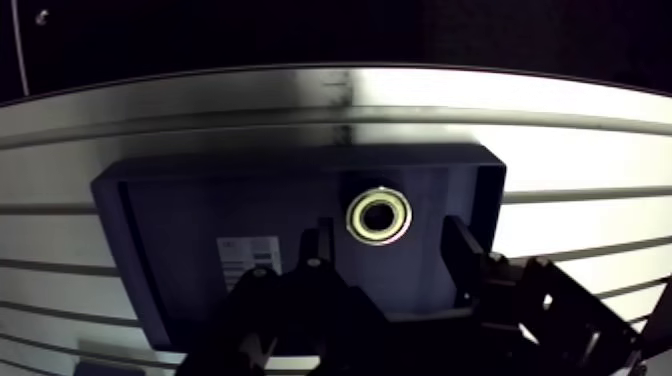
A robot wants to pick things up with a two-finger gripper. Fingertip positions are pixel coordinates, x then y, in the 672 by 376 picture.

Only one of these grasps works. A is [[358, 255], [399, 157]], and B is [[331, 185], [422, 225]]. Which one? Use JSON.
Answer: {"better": "B", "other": "blocked"}

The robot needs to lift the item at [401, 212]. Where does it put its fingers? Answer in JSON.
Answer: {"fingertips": [[326, 224], [425, 194]]}

